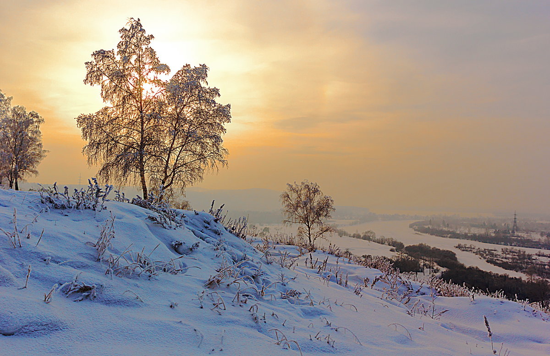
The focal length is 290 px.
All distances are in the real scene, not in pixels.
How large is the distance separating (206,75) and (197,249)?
17781mm

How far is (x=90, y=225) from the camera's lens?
3730mm

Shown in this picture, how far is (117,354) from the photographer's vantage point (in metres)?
1.76

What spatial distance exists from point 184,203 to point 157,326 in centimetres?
2040

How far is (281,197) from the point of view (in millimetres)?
33781

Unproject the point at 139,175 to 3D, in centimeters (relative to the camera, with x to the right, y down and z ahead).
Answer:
(-889, -15, 1914)

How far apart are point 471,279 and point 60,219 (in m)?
23.0

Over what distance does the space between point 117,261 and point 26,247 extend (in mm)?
755

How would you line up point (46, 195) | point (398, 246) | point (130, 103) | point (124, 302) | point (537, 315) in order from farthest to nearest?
point (398, 246), point (130, 103), point (537, 315), point (46, 195), point (124, 302)

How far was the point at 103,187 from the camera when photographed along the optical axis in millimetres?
15125

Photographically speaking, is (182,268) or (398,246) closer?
(182,268)

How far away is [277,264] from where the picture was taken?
591 centimetres

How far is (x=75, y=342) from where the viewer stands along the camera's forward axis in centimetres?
179

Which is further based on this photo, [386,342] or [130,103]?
[130,103]

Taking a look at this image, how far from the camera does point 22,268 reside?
241cm

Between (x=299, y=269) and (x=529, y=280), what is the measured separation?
76.9 feet

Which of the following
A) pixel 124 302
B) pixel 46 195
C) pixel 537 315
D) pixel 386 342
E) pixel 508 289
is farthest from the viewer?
pixel 508 289

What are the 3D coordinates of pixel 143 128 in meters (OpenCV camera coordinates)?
(-8.77, -3.27, 19.48)

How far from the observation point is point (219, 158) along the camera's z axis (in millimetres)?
19859

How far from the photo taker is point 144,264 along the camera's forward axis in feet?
10.4

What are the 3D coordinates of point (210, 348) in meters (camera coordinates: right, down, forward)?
(-0.45, 1.20, 2.06)

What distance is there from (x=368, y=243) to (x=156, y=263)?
128ft

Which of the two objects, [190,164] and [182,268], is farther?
[190,164]
